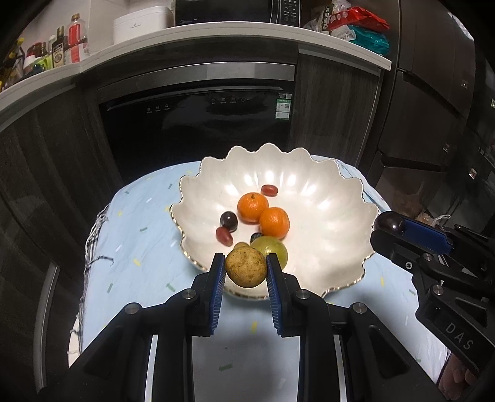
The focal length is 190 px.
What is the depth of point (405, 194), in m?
0.650
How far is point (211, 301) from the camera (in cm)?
7.8
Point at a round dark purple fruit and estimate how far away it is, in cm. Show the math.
Pixel: (227, 219)
Opposite edges: (221, 215), (237, 225)
Size in pixels = sqrt((237 - 221)**2 + (225 - 215)**2) = 19 px
Actual size ~ 2.7 cm
Distance from the camera = focal length * actual size / size in pixels = 190 * 2.7 / 19 = 27.0 cm
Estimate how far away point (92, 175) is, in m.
0.446
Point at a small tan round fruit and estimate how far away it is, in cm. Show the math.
Pixel: (244, 263)
Opposite edges: (225, 267), (266, 267)
Size in pixels = 266 - 225 = 41 px
Actual size ~ 2.4 cm
Distance from the camera = focal length * actual size / size in pixels = 190 * 2.4 / 41 = 11.1 cm
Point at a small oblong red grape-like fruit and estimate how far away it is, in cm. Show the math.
Pixel: (224, 236)
Opposite edges: (218, 227), (229, 246)
Size in pixels = sqrt((229 - 218)**2 + (246 - 227)**2) = 22 px
Actual size ~ 3.0 cm
Distance from the camera = focal length * actual size / size in pixels = 190 * 3.0 / 22 = 25.9 cm
